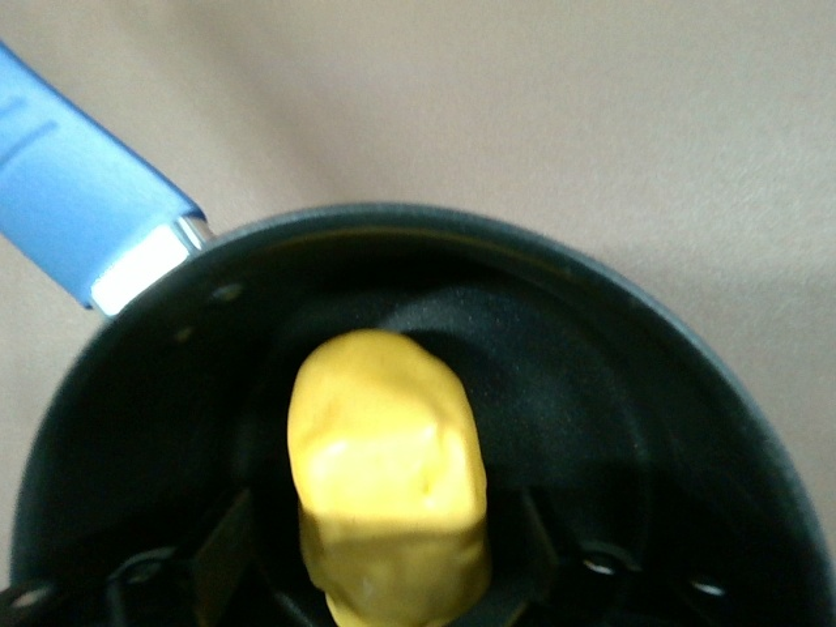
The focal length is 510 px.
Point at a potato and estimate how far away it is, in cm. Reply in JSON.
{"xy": [387, 457], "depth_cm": 13.1}
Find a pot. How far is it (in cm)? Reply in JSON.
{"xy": [627, 392], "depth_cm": 15.9}
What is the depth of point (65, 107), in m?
0.105
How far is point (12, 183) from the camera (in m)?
0.105
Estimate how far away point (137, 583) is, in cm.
10.2
